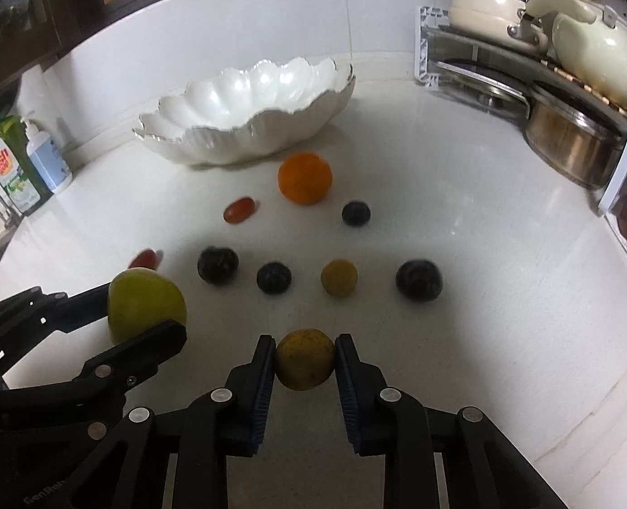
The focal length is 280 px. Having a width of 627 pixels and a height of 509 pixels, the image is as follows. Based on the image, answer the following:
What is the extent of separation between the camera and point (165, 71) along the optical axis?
371mm

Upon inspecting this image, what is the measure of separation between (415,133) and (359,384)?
1.035ft

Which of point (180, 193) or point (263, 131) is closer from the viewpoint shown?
point (263, 131)

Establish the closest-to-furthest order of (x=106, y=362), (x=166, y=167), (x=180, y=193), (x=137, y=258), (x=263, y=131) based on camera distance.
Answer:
(x=106, y=362) < (x=137, y=258) < (x=263, y=131) < (x=180, y=193) < (x=166, y=167)

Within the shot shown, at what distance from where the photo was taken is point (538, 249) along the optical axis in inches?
7.05

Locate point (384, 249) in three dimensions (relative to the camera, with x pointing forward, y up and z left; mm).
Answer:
(194, 4, -50)

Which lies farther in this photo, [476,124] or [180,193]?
[476,124]

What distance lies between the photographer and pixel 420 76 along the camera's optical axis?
1.357 ft

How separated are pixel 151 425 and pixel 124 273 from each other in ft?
0.276

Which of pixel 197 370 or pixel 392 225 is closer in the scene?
pixel 197 370

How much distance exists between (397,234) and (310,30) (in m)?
0.429

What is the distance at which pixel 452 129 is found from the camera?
1.027 ft

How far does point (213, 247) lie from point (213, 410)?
13.3cm

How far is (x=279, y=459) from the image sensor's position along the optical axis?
114mm

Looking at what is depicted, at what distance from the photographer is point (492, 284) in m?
0.166

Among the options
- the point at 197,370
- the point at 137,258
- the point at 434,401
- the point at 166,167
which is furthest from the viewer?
the point at 166,167

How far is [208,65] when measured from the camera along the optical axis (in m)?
0.389

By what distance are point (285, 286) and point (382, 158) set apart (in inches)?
6.95

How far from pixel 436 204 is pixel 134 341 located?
0.763 ft

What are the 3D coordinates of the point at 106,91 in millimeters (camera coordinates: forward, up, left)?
(350, 318, 388)

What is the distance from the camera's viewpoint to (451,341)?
146mm

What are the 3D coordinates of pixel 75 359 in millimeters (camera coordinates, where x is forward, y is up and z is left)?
(154, -84, 195)

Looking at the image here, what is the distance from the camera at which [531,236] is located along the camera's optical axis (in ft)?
0.617
